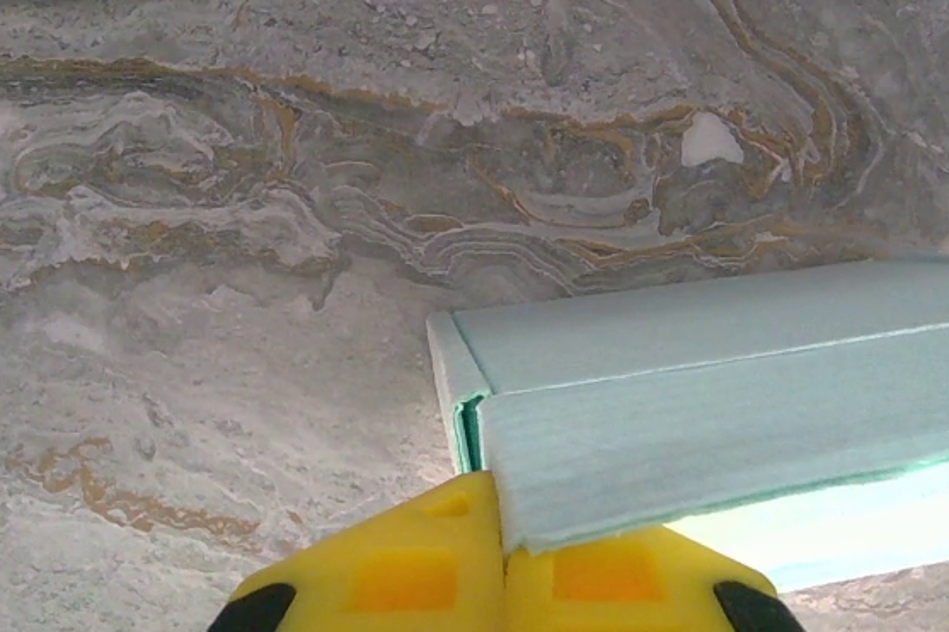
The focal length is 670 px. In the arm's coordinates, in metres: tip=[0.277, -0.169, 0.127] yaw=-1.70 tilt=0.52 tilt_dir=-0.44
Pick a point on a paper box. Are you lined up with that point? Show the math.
Paper box: at (738, 416)
Going straight down, the gripper lands at: (437, 396)
Gap right in the image ≈ 0.035 m
Gap up in the image ≈ 0.013 m (measured in the arm's xy plane; from this camera angle, the point appears below the landing spot)
Image right, in the arm's axes = (cos(yaw), sin(yaw)) = (cos(-1.70), sin(-1.70)) = (-0.129, -0.992)
Image up, in the arm's axes = (-sin(yaw), cos(yaw)) = (0.992, -0.129)
Move = gap right × image right + gap up × image up = 0.035 × (-0.129, -0.992) + 0.013 × (0.992, -0.129) = (0.008, -0.036) m
Goal = tip + move = (0.277, -0.169) + (0.008, -0.036) = (0.285, -0.205) m
Distance to move = √(0.008² + (-0.036)²) = 0.037 m
Lined up (within 0.02 m)? 0.037 ≥ 0.02, so no
